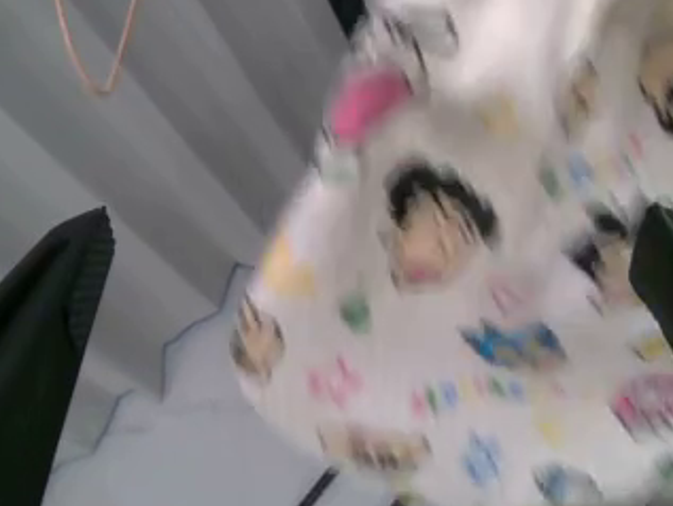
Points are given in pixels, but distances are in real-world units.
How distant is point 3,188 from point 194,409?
60.3cm

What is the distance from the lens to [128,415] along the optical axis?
1.542 m

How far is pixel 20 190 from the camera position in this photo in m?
1.230

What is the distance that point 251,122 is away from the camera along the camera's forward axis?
1.453 m

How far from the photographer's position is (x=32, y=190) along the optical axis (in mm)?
1245

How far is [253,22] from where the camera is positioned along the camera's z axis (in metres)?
1.396

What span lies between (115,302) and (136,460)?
34.0 centimetres

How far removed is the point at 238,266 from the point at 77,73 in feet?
2.012

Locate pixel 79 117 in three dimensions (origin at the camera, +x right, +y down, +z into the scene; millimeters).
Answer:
(-472, -247, 1247)

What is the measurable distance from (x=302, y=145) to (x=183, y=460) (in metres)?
0.726

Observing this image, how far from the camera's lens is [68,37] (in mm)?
1080

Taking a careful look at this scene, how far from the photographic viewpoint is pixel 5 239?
1.236 metres

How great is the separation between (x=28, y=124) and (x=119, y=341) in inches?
20.01

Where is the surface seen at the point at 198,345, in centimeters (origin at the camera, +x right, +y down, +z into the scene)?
(-31.9, 21.4, 158.1)

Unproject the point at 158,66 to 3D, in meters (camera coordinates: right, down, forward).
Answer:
(-0.335, -0.348, 1.280)

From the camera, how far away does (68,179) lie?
1262mm

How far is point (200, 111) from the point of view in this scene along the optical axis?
4.521 feet
